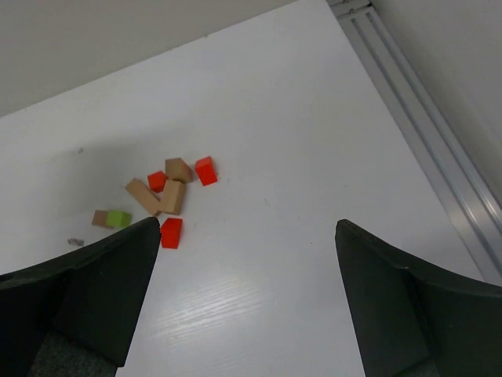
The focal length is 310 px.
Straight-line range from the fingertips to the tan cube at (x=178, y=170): 34.3 cm.
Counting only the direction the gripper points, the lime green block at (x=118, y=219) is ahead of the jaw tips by 18.4 cm.
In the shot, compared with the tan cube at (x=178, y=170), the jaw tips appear lower.
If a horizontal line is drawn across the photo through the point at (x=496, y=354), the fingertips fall above it.
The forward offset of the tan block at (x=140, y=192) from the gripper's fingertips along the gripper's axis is 23.1 cm.
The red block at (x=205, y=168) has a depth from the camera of 48.4 cm.
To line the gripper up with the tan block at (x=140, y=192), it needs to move 18.7 cm to the left.
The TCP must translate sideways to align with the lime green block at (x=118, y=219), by 21.3 cm to the left.
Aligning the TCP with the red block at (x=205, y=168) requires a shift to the left.
